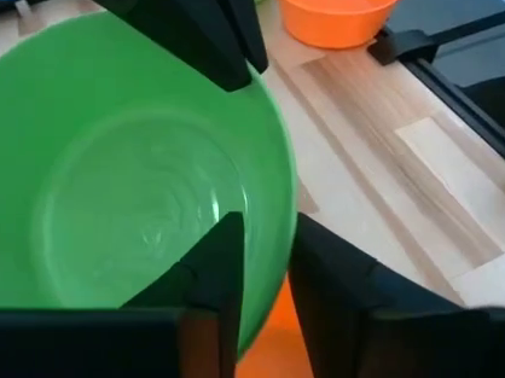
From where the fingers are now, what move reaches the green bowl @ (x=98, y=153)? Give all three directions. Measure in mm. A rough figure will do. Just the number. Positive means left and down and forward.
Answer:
[63, -6, 52]
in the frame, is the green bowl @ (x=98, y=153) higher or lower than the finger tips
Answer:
higher
